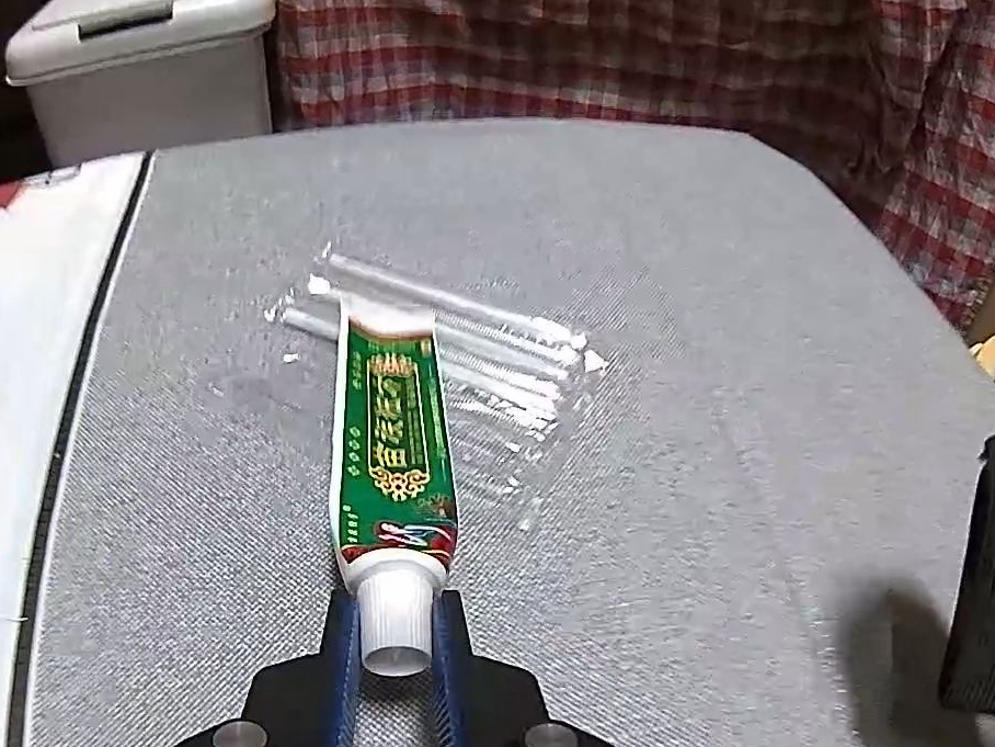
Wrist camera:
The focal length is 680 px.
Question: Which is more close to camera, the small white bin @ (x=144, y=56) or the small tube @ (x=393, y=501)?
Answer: Should be the small tube.

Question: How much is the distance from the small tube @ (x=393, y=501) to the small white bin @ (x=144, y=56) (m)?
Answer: Somewhere around 0.384 metres.

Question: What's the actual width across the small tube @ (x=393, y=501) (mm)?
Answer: About 25 millimetres across.

